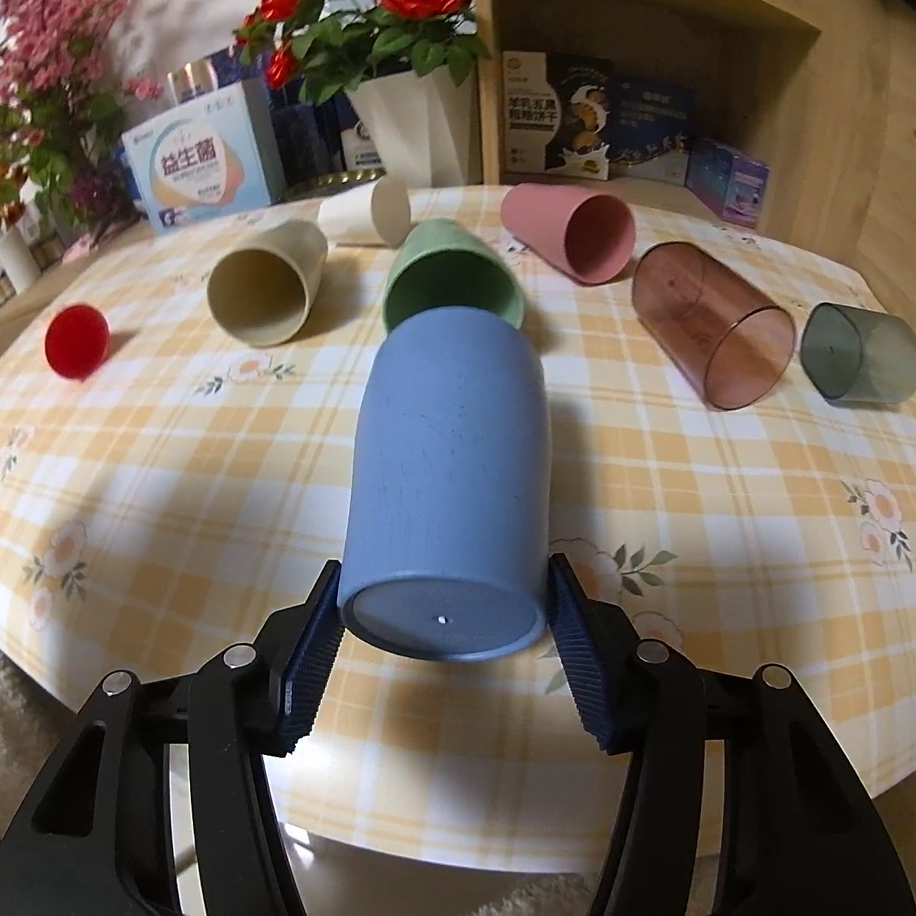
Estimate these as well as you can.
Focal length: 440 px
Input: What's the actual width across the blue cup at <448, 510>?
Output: ~5.2 centimetres.
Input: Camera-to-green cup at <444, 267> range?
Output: ~23.3 centimetres.
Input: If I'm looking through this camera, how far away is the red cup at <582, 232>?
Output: ~30.0 centimetres.
